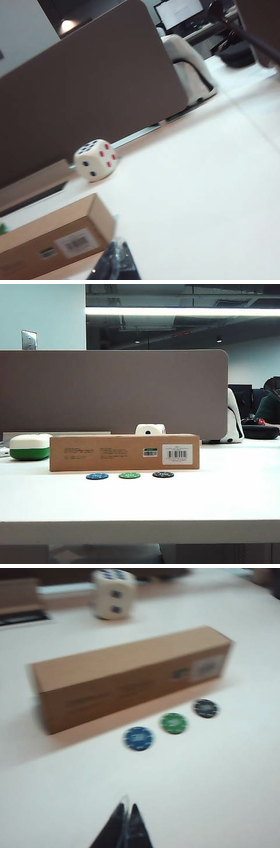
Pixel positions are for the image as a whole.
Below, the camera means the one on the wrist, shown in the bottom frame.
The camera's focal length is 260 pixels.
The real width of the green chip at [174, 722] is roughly 38 mm.
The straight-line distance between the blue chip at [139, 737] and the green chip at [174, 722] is 57 mm.
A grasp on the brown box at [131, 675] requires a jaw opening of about 87 mm.
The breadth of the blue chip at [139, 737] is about 38 mm.
